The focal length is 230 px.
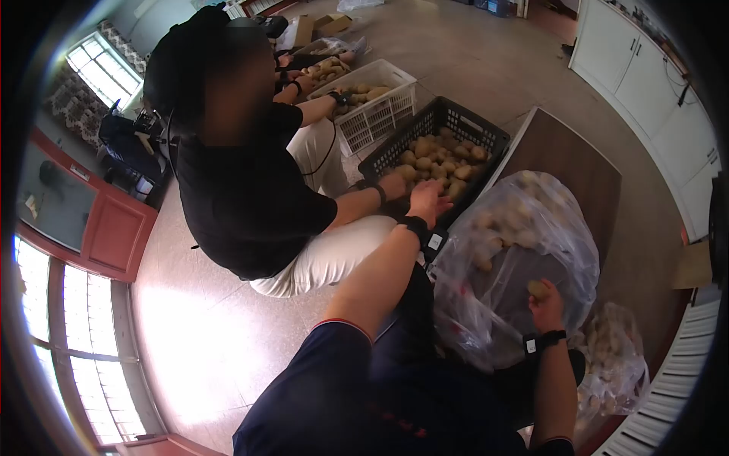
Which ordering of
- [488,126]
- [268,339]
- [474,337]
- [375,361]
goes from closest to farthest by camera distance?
[375,361]
[474,337]
[488,126]
[268,339]

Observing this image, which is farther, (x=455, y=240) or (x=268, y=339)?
(x=268, y=339)

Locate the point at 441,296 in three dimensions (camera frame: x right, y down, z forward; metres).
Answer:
(0.178, 0.168, 0.572)

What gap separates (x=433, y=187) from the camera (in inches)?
19.69

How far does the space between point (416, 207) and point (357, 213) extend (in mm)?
178

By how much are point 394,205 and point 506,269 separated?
15.53 inches

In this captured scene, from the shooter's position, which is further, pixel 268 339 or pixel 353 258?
pixel 268 339

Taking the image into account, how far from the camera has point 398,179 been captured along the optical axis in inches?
28.40

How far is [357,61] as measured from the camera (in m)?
1.546

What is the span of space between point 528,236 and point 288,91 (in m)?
0.980

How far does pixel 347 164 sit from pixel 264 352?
1086 millimetres

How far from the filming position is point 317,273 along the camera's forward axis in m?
0.614

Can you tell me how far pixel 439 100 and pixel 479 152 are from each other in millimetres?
277

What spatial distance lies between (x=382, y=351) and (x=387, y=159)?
69.9 centimetres

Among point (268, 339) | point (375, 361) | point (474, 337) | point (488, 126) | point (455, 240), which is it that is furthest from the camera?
point (268, 339)

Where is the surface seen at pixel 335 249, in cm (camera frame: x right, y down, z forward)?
(-9.2, 4.3, 57.6)

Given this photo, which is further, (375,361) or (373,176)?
(373,176)

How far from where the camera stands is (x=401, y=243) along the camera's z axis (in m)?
0.410

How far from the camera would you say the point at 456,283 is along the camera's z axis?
1.881 ft

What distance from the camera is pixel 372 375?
0.409 meters

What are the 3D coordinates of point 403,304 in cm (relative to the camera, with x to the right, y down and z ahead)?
(6.0, 14.2, 43.8)

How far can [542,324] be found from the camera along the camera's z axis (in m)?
0.410

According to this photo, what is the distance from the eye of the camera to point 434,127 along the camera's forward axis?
3.355 ft
